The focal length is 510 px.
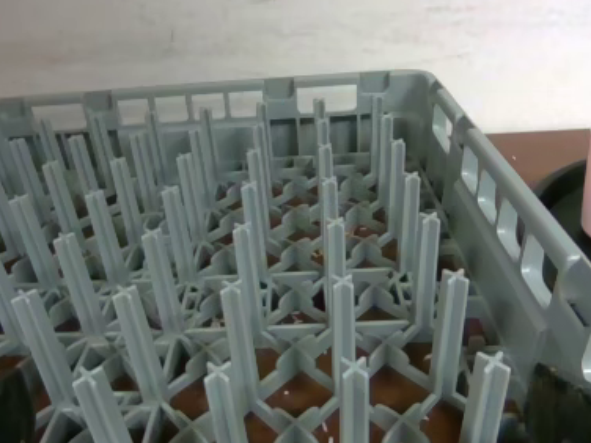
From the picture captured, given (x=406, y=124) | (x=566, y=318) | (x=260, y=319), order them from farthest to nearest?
(x=406, y=124) > (x=260, y=319) > (x=566, y=318)

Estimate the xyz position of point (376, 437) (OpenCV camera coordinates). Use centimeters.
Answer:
(4.2, 11.1, 26.5)

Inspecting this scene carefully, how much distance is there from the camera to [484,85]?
0.589 meters

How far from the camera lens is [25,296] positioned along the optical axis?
25.1cm

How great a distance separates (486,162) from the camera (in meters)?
0.330

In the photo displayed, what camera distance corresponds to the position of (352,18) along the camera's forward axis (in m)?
0.552

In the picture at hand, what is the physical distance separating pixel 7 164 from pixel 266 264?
0.315 m

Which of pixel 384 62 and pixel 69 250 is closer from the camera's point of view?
pixel 69 250

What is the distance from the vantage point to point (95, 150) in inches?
20.70

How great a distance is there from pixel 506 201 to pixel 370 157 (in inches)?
8.93

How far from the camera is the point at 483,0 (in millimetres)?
542

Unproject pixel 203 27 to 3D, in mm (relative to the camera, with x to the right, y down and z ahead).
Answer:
(-102, -215, 558)

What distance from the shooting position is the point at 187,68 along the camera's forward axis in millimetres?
582

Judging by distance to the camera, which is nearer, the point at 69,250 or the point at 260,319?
the point at 69,250

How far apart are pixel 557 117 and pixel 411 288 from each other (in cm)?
38.3

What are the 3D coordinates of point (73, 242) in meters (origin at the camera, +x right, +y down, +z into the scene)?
(-0.132, 0.013, 0.300)

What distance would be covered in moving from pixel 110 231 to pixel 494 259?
0.265m

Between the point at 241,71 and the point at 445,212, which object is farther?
the point at 241,71

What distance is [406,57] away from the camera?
1.883ft

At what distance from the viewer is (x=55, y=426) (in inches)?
10.57

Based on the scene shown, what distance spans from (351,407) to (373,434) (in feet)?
0.232

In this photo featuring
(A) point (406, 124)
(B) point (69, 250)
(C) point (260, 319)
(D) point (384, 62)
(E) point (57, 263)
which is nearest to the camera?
(B) point (69, 250)

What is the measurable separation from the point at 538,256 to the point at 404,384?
3.99 inches
